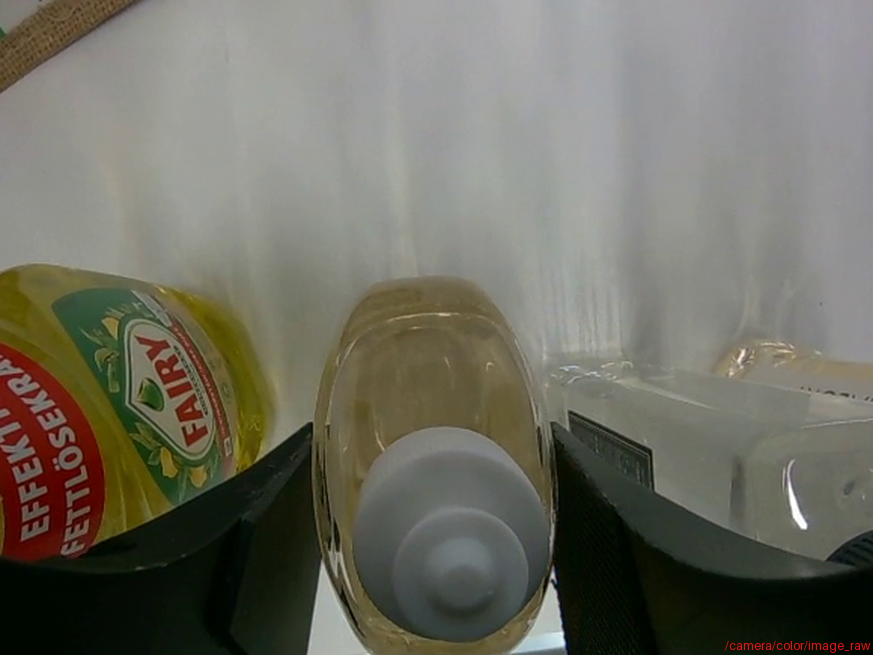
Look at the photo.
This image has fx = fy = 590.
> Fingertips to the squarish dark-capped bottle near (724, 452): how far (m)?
0.067
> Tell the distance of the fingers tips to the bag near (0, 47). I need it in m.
0.241
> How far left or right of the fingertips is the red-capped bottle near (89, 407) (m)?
left 0.069
